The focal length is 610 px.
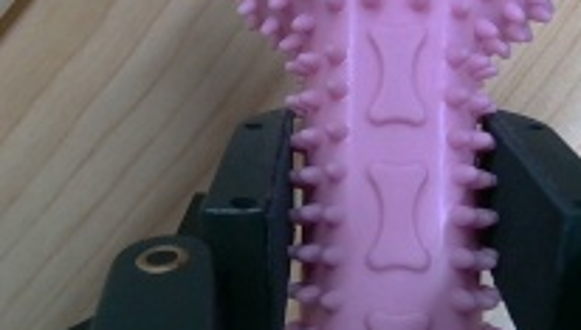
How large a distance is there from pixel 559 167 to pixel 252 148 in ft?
0.137

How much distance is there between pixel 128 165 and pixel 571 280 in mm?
107

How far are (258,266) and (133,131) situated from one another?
0.088 meters

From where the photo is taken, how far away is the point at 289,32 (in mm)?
84

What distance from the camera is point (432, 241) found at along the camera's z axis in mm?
74

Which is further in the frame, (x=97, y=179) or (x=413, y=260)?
(x=97, y=179)

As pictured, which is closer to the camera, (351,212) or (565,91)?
(351,212)

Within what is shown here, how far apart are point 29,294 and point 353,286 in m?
0.097

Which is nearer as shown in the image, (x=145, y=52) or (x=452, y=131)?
(x=452, y=131)

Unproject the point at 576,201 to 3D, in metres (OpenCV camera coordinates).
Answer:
(0.034, 0.004, 0.070)

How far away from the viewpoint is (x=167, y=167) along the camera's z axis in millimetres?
149

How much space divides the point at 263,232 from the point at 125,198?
0.084 meters

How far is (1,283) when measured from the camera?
0.145 metres

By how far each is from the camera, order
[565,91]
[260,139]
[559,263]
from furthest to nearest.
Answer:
[565,91] > [260,139] > [559,263]

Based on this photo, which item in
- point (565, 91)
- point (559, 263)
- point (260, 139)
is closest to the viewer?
point (559, 263)

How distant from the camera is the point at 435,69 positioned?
3.02 inches

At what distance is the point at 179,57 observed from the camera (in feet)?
0.505

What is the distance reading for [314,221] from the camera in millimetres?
79

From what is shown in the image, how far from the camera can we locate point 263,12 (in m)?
0.085

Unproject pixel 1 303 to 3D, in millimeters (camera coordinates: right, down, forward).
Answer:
(-65, 31, 144)

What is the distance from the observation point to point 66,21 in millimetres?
157

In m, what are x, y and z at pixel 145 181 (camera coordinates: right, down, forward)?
(-0.034, 0.004, 0.148)

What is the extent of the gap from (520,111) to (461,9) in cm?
7.9
